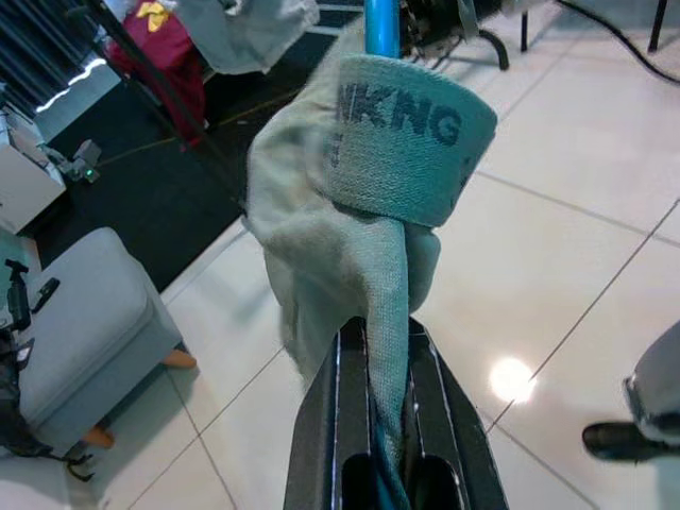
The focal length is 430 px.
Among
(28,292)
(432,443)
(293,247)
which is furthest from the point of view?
(28,292)

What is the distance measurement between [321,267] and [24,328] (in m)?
1.402

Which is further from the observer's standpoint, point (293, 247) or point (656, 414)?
point (656, 414)

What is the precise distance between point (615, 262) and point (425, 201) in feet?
3.569

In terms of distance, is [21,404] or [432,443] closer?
[432,443]

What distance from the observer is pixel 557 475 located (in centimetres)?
79.7

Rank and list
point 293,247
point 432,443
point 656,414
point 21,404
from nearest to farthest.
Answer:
point 432,443
point 293,247
point 656,414
point 21,404

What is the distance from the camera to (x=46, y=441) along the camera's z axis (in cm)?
107.0

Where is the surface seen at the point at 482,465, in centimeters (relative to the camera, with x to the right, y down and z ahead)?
(2.2, 3.3, 6.7)

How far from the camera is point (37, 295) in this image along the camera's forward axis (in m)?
1.254

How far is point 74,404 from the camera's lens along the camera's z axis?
106.7cm

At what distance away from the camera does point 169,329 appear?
1.171 m

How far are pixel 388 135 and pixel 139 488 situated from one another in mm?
1361

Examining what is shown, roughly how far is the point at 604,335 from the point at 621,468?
0.263 m

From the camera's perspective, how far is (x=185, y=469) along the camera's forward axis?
1.122 m

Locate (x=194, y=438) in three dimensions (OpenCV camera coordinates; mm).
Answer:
(-408, 502, 1166)

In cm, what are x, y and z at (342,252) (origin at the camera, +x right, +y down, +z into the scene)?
(0.0, 0.0, 10.1)

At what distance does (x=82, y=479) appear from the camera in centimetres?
109.7

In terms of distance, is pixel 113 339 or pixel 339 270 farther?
pixel 113 339

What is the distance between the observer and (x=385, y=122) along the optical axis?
9.6 centimetres

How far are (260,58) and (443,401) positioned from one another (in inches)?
46.71

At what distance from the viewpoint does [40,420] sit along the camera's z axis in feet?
3.358

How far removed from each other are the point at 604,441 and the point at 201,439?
0.952m
